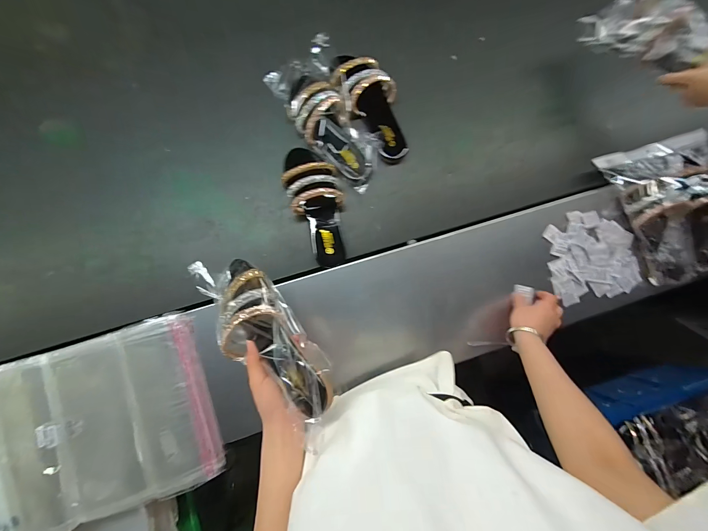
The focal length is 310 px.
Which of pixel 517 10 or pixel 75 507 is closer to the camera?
pixel 75 507

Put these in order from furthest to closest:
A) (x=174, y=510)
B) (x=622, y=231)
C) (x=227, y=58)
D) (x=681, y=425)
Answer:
(x=681, y=425)
(x=227, y=58)
(x=622, y=231)
(x=174, y=510)

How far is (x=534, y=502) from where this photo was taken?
7.79 inches

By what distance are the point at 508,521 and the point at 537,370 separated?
30.7 cm

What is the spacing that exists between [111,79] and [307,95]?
395 mm

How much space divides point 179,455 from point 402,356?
0.437 metres

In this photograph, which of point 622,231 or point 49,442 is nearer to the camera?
point 49,442

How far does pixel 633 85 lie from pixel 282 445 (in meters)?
0.923

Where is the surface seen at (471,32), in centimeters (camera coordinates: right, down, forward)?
(26.9, -53.2, 71.8)

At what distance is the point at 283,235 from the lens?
24.20 inches

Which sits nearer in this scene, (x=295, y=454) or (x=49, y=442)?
(x=295, y=454)

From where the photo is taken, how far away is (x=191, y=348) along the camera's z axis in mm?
537

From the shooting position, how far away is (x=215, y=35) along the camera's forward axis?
69.7cm

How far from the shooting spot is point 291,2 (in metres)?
0.726

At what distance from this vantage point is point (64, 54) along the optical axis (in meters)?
0.607

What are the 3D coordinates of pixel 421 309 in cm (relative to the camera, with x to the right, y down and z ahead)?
(13.8, 9.1, 64.0)

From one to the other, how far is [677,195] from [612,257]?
0.174 meters

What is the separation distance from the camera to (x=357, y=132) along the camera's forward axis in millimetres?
604

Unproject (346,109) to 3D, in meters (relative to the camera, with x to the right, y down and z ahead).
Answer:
(-0.014, -0.303, 0.608)

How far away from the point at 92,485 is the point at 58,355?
0.217m

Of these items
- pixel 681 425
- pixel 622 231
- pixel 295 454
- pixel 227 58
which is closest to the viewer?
pixel 295 454

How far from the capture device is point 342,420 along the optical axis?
388 mm

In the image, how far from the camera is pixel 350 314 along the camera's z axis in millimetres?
714
